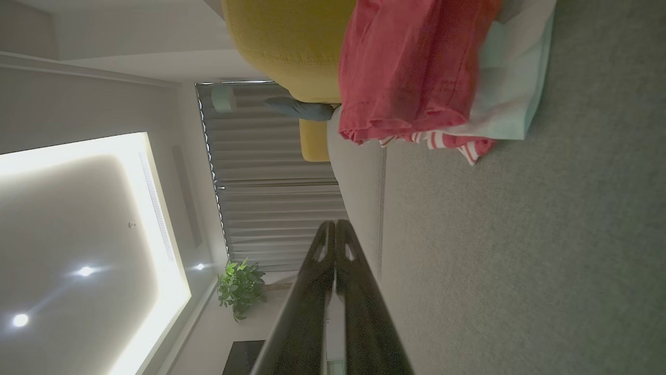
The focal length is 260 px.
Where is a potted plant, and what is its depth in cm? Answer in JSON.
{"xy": [240, 288], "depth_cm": 348.2}
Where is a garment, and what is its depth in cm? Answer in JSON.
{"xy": [411, 67], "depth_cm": 14.5}
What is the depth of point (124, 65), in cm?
192.2
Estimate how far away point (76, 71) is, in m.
1.832
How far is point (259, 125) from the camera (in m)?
3.626
